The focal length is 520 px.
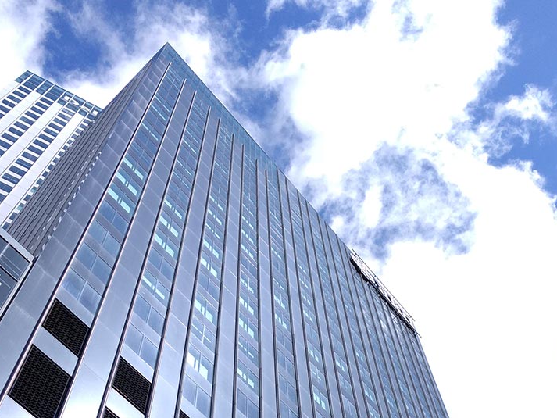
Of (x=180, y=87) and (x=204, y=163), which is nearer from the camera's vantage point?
(x=204, y=163)

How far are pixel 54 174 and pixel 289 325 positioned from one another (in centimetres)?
2974

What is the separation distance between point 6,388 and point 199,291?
753 inches

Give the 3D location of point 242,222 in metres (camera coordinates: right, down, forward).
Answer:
(-3.90, 1.44, 56.39)

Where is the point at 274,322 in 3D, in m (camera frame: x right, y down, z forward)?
(-0.36, 10.36, 47.53)

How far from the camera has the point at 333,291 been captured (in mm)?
71092

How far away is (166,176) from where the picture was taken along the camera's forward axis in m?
45.8

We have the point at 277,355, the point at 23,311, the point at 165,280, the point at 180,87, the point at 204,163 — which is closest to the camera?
the point at 23,311

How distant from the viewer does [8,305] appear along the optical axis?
22705 millimetres

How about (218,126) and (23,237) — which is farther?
(218,126)

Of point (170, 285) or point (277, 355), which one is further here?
point (277, 355)

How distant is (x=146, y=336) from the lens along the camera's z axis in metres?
29.5

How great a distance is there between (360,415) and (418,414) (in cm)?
1847

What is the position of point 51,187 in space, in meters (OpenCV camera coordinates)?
(-21.31, -2.05, 48.64)

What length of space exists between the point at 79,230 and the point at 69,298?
5.40 metres

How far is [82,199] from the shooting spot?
1286 inches

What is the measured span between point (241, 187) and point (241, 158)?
8.84 meters

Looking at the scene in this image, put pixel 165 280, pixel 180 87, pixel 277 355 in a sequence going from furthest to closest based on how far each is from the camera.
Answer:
pixel 180 87 > pixel 277 355 > pixel 165 280

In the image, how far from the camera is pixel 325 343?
5561 cm

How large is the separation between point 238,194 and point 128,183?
2273 cm

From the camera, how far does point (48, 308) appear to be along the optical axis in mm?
24256

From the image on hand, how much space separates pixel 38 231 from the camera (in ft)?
105

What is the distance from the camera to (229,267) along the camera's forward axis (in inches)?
1807
